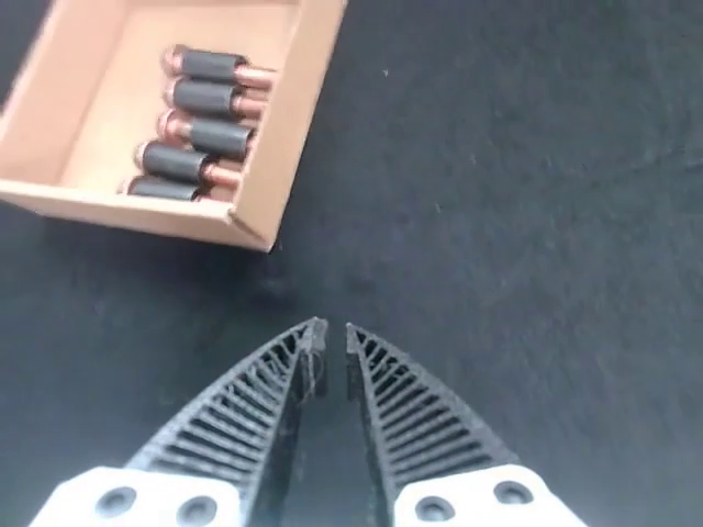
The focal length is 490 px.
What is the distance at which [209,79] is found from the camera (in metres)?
0.287

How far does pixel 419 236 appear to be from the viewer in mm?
221

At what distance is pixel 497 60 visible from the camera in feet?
0.779

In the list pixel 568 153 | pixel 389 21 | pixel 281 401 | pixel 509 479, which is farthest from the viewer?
pixel 389 21

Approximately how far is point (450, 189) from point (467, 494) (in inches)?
6.49

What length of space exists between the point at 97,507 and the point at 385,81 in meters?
0.229

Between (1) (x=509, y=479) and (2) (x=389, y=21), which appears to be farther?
(2) (x=389, y=21)

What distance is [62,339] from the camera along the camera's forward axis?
26.2cm

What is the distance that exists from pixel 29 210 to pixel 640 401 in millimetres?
337

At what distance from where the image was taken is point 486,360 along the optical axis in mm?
195

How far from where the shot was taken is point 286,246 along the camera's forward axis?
0.789ft

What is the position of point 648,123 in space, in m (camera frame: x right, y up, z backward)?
(0.118, 0.058, -0.207)

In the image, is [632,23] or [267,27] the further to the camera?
[267,27]

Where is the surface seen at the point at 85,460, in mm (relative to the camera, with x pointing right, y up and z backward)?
(-131, -92, -233)

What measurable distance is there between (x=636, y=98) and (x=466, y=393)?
14.4cm

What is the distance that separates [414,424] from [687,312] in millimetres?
138

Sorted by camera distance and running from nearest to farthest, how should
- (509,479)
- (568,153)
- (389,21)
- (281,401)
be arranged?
(509,479) → (281,401) → (568,153) → (389,21)

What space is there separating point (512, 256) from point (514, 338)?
0.113 ft

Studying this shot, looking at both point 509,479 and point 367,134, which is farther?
point 367,134

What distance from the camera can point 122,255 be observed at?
0.269 meters

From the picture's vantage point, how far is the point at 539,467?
178 millimetres

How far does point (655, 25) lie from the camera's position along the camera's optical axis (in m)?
0.219

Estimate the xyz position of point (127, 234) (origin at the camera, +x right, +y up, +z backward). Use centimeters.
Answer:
(-13.0, 1.6, -27.2)
